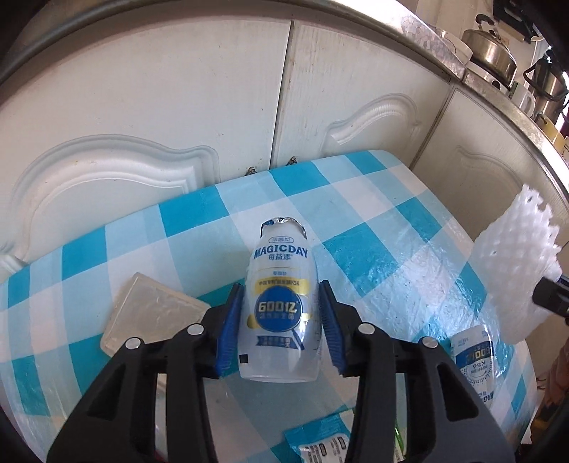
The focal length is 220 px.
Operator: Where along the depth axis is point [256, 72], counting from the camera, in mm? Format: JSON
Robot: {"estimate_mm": 136}
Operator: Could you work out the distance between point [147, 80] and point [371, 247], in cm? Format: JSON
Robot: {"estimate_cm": 21.8}
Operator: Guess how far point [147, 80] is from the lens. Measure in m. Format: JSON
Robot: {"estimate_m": 0.097}
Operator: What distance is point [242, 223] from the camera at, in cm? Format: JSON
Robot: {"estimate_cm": 17.3}
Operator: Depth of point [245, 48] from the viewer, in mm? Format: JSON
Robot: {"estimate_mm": 115}
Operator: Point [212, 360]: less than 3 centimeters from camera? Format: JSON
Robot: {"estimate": false}
